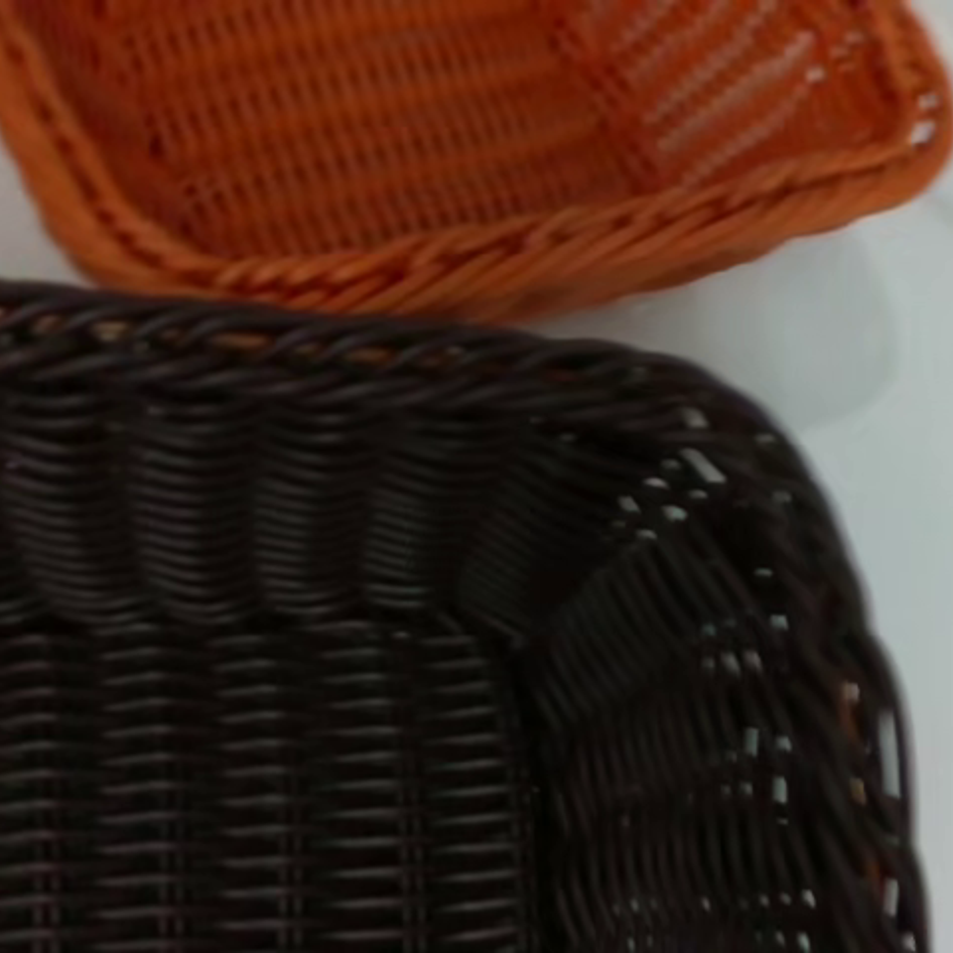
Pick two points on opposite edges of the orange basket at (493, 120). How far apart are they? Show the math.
True size ~ 19.7 cm
Opposite edges: (14, 160), (948, 160)
Size in the image = 948 - 14 = 934 px
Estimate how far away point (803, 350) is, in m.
0.346
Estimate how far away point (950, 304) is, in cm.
37.0
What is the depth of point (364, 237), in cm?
30.3
